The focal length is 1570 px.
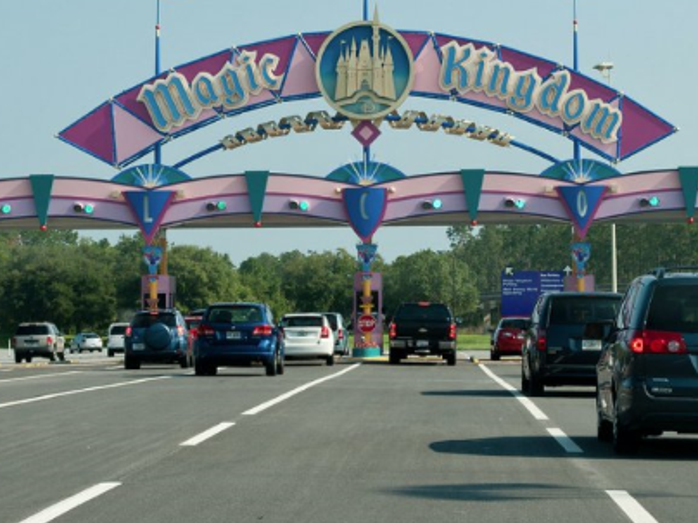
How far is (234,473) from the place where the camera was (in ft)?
43.9

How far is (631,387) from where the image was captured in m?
15.2

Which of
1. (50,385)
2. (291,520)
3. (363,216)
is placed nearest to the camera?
(291,520)

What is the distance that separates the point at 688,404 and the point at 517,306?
5450 cm

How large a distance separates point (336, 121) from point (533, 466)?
42.8 meters

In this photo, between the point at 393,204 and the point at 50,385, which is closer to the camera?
the point at 50,385

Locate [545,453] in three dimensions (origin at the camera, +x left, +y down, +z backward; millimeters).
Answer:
(-1948, 1906, -15539)

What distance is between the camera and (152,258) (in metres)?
57.0

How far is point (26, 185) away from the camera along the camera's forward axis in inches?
2214

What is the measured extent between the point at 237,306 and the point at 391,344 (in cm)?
1374

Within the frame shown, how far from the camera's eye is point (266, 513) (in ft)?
35.4

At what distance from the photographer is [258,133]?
57.4 meters

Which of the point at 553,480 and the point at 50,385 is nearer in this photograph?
the point at 553,480

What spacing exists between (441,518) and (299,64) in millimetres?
47518

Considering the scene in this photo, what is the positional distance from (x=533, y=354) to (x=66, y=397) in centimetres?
800

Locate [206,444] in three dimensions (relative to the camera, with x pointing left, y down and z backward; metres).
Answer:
(1.48, 1.90, -16.32)

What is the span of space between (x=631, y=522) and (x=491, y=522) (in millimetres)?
935

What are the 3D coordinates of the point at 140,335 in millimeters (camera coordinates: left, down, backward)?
(5768, 2058, -43571)

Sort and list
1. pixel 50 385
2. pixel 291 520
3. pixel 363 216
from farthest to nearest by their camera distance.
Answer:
pixel 363 216
pixel 50 385
pixel 291 520

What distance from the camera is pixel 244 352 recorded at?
35490mm

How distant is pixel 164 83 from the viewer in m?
58.3

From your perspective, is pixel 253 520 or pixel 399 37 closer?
pixel 253 520

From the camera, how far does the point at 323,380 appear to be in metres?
34.0
